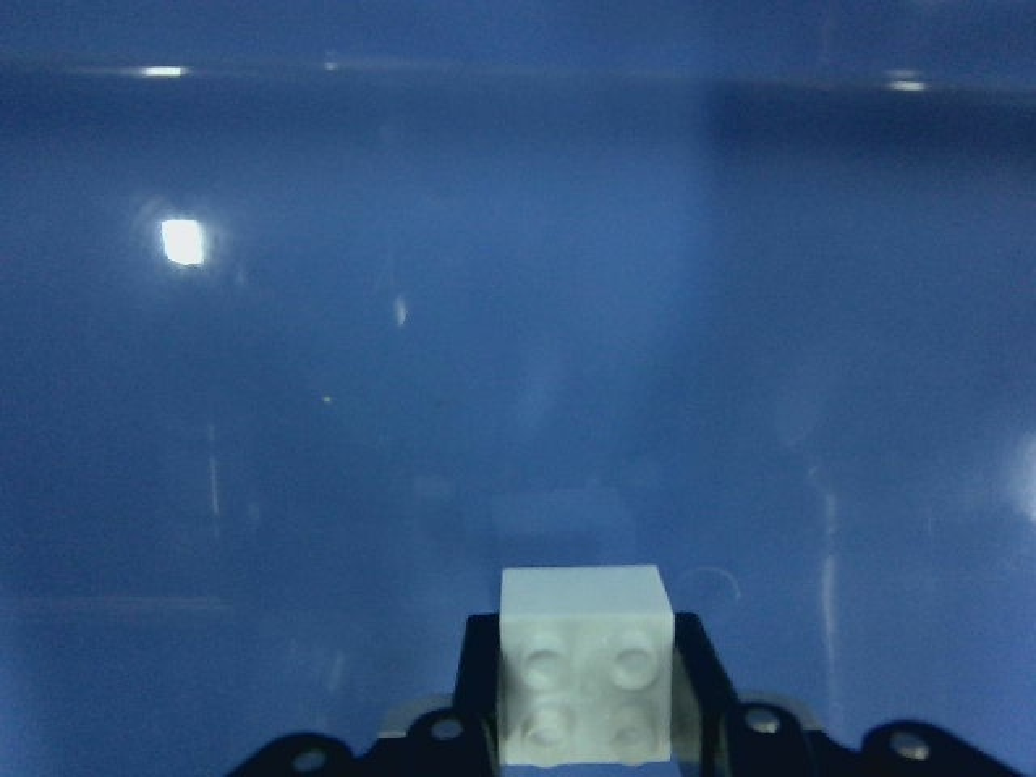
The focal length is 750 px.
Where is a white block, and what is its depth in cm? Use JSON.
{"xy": [585, 630], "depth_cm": 13.7}
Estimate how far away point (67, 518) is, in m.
0.15
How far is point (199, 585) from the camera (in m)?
0.16
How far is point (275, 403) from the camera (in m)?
0.15
